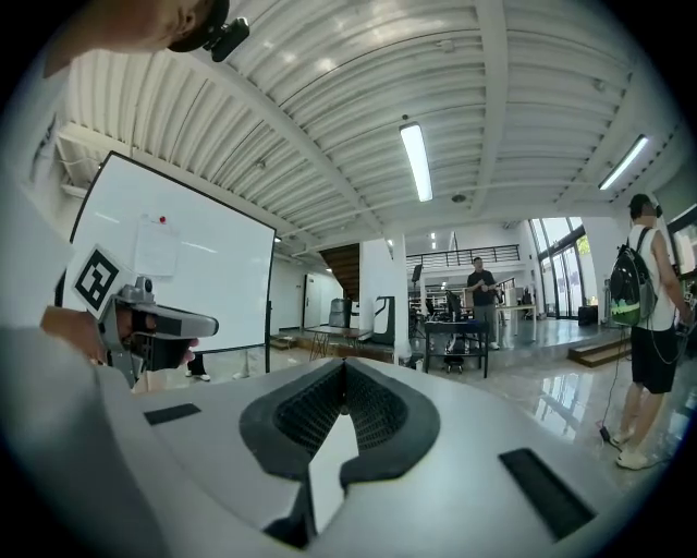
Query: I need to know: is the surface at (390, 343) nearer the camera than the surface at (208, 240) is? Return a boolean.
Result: false
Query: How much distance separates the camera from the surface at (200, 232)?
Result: Close to 0.73 meters.
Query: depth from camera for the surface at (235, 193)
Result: 2.34 meters or so.
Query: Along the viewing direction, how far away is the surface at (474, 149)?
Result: 1.40 meters from the camera.
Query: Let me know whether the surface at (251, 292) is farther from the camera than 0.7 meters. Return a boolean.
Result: true
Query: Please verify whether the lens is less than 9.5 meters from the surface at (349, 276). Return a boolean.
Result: true
